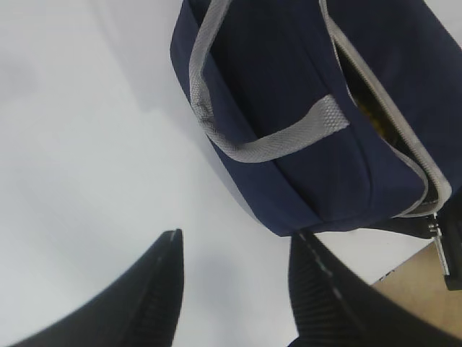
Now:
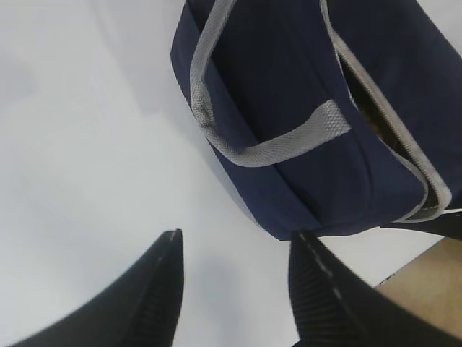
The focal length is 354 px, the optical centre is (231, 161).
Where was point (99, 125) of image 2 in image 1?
[98, 121]
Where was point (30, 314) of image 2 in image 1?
[29, 311]
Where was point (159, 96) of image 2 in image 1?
[157, 92]
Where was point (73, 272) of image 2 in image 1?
[72, 270]
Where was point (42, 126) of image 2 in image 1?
[39, 122]
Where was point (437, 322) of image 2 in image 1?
[436, 318]
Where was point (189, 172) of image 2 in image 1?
[188, 169]
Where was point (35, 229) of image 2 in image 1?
[33, 226]
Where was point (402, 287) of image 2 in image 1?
[401, 283]
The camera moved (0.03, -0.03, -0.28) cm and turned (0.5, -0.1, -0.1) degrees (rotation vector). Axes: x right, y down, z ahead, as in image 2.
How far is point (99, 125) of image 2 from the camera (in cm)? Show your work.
Match in image 1: (98, 121)
Lens distortion: small
With the camera's turn undone = (98, 121) rotated by (-0.5, 0.1, 0.1) degrees = (99, 124)
Parallax in y = 124 - 125 = -1 px, too small to triangulate
Depth by eye ≈ 38.3 cm
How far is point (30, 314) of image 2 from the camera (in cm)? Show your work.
Match in image 1: (29, 311)
Lens distortion: small
With the camera's turn undone = (29, 311) rotated by (-0.5, 0.1, 0.1) degrees = (29, 314)
Parallax in x = 29 - 30 = -1 px, too small to triangulate
Depth by eye ≈ 34.4 cm
